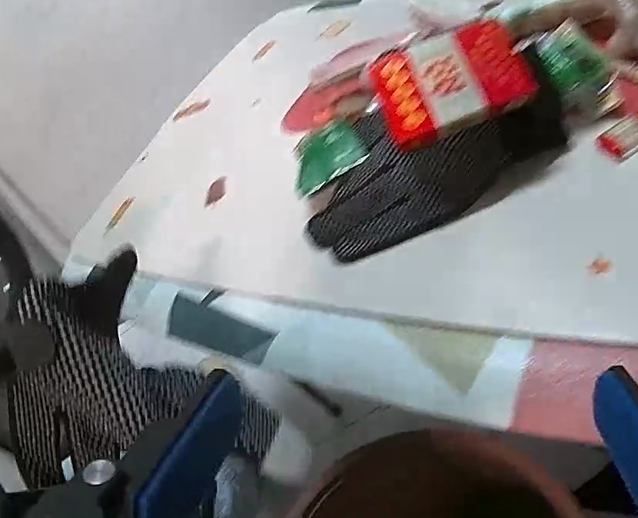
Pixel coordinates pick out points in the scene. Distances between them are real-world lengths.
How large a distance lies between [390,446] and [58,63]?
120.9 cm

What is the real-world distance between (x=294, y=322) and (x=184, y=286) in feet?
0.409

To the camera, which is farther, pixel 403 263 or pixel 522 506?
pixel 522 506

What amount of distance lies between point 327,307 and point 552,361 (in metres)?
0.138

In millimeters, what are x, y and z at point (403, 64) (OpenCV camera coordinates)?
(47, -116, 262)

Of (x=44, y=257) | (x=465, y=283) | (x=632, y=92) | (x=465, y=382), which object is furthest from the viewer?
(x=44, y=257)

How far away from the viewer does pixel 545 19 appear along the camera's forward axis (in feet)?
1.150

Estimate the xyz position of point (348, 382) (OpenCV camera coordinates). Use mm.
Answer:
(15, 68, 257)

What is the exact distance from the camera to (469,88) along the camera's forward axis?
249mm

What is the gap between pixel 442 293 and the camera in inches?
9.96

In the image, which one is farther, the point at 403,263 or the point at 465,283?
the point at 403,263

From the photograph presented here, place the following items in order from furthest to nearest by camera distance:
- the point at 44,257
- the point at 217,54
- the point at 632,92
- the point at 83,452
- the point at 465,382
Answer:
the point at 44,257, the point at 217,54, the point at 632,92, the point at 465,382, the point at 83,452

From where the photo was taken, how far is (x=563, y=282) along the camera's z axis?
0.719 feet

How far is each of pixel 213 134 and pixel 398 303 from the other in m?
0.363

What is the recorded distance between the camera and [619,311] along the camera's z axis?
19.3cm

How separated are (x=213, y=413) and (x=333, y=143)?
0.264 m

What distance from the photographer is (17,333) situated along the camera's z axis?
0.144m

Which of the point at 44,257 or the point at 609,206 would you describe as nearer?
the point at 609,206

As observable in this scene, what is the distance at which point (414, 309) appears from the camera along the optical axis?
0.256 metres

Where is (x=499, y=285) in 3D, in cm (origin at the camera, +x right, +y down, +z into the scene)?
(9.5, 1.4, 23.8)

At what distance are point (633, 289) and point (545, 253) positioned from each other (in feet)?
0.178

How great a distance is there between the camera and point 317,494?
0.375 metres

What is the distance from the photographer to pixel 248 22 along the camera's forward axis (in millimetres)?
1135
